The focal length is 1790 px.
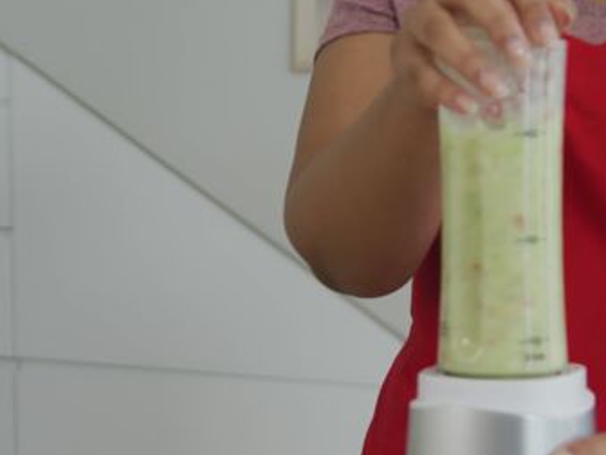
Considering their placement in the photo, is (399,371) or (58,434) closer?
(399,371)

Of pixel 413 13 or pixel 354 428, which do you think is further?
pixel 354 428

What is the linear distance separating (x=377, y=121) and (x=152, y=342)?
1.98 m

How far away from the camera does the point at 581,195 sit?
1318mm

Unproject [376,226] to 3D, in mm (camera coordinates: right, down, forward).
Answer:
(50, -1, 1230)

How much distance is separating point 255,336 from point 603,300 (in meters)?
1.70

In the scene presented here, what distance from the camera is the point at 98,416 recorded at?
10.4ft

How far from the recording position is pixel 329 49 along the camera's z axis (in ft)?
4.60

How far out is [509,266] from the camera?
0.97 meters

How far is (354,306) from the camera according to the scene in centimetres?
290

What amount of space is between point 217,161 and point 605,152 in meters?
1.70

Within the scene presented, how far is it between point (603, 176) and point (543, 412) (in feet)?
1.30

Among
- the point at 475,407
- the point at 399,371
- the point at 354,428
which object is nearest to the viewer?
the point at 475,407

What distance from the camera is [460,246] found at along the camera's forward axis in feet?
3.25

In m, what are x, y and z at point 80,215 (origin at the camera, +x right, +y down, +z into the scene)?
(-0.39, -0.02, 3.16)

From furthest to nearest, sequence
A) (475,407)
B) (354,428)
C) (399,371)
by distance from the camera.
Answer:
(354,428)
(399,371)
(475,407)

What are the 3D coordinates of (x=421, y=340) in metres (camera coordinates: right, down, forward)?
(0.09, 0.08, 1.34)

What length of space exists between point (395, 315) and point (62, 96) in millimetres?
735

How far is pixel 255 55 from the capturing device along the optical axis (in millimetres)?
2909

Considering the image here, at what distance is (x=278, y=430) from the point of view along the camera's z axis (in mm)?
2965

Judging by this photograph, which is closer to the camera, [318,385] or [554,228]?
[554,228]

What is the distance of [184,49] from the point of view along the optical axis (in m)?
2.98

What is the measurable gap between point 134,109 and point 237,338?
16.7 inches
